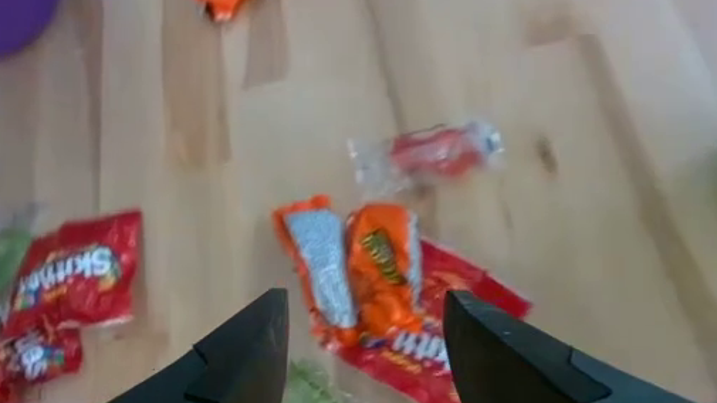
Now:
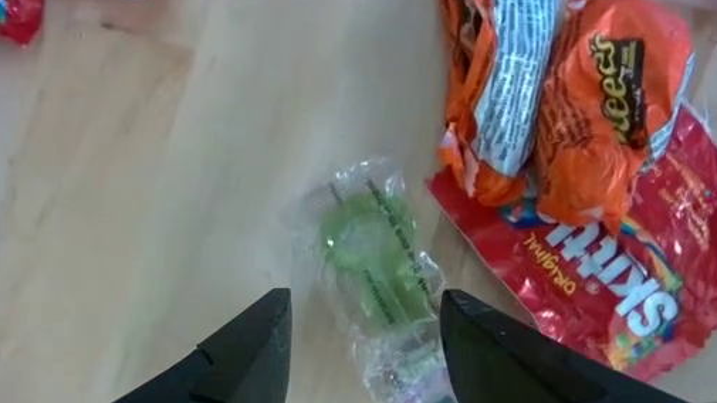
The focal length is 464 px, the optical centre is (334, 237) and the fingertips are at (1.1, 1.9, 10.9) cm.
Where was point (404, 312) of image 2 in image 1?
out of view
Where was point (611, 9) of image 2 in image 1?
[362, 218]
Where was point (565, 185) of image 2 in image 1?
[372, 324]
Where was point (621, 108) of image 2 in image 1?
[388, 267]
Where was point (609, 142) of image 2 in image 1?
[385, 291]
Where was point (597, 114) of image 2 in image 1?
[377, 276]
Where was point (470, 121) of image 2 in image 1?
[317, 310]
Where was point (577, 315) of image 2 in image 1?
[428, 383]
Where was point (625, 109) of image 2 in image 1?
[391, 266]
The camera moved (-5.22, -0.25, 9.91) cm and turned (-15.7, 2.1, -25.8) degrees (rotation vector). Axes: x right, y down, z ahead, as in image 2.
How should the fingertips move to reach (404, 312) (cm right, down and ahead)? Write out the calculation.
Same point in image 1: out of view, so can't triangulate
Depth ≈ 13.0 cm
Right of the camera = (x - centre x) * depth / focal length = (404 - 334) * 13.0 / 464 = 2.0 cm
Down from the camera = (y - centre y) * depth / focal length = (312 - 237) * 13.0 / 464 = 2.1 cm
Offset = (right, down, depth) - fingertips = (2.0, 2.1, 13.0) - (1.1, 1.9, 10.9) = (0.9, 0.2, 2.1) cm
Between the fingers? no
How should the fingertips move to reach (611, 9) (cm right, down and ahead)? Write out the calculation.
Same point in image 1: (362, 218)
Lens distortion: small
Without the rotation = (362, 218) rotated by (15.7, -2.1, 25.8) degrees = (381, 102)
Parallax in x = 381 - 611 = -230 px
Pixels from centre = 381 - 334 = 47 px
Depth = (focal length * move right - pixels from centre * move ahead) / parallax = (464 * (-5.22) - 47 * 9.91) / (-230) = (-2422.08 - 465.77) / (-230) = -2887.85 / (-230) = 12.6 cm
Right of the camera = (x - centre x) * depth / focal length = (611 - 334) * 12.6 / 464 = 7.5 cm
Down from the camera = (y - centre y) * depth / focal length = (9 - 237) * 12.6 / 464 = -6.2 cm
Offset = (right, down, depth) - fingertips = (7.5, -6.2, 12.6) - (1.1, 1.9, 10.9) = (6.4, -8.1, 1.7) cm
Between the fingers? no
